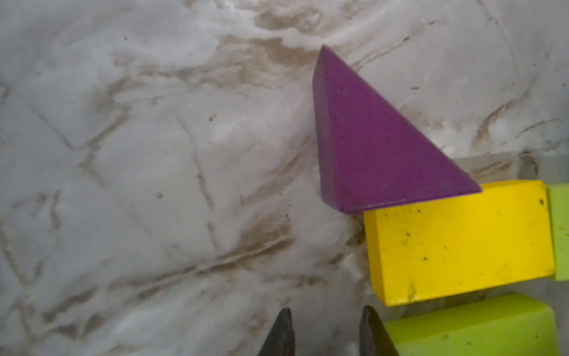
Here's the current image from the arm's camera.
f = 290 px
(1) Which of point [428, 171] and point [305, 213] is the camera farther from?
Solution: point [305, 213]
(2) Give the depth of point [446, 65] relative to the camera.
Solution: 10.0 centimetres
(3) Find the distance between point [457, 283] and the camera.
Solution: 8.6 centimetres
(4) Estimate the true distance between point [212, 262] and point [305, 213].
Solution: 3.4 centimetres
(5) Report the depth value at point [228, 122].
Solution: 10.1 centimetres
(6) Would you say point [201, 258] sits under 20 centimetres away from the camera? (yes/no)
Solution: yes
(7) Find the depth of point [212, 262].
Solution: 10.2 centimetres
